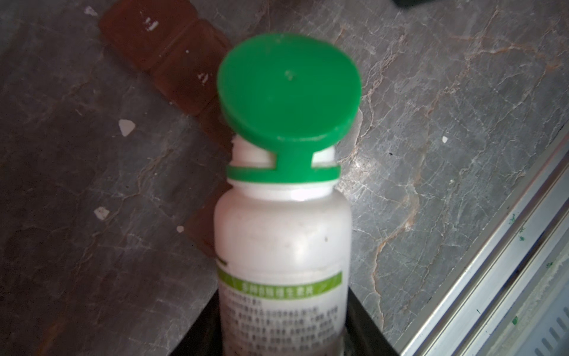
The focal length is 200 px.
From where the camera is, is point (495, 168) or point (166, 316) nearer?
point (166, 316)

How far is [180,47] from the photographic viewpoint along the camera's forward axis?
98 millimetres

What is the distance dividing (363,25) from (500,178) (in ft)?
0.523

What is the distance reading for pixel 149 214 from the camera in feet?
0.394

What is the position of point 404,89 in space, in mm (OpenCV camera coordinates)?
(88, -59, 144)

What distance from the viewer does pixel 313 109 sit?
0.170ft

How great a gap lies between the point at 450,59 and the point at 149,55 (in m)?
0.199

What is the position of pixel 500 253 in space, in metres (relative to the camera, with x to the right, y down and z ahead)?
(0.184, 0.060, 0.168)

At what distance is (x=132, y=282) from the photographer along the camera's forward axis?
12.0 cm

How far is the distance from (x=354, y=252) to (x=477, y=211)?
0.361 ft

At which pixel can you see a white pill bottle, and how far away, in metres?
[283, 234], 0.054 metres

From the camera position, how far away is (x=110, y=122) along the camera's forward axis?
11.4 cm

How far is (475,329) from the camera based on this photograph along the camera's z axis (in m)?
0.167

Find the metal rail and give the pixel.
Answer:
[492,277]

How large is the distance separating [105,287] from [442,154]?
24.2cm

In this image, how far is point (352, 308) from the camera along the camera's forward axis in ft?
0.222

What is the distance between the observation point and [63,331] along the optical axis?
11.5 centimetres

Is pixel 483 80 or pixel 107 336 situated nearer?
pixel 107 336

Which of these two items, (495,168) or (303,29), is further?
(495,168)
